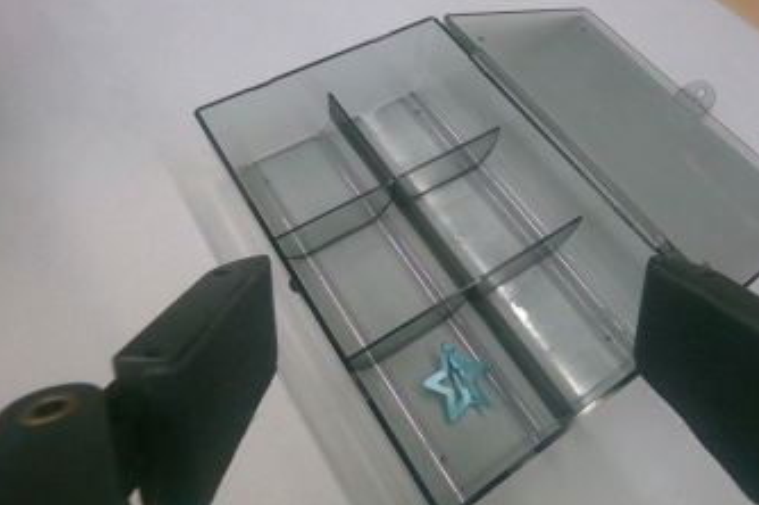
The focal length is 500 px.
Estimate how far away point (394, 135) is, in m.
0.261
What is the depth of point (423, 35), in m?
0.245
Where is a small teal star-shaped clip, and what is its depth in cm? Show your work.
Pixel: (462, 371)
Opposite edges: (440, 358), (475, 406)
Size in pixels = √((475 - 440)² + (406 - 358)²) = 59 px
True size ≈ 2.4 cm
Depth = focal length · true size / size in pixels = 500 · 2.4 / 59 = 20.3 cm
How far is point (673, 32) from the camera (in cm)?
31.6
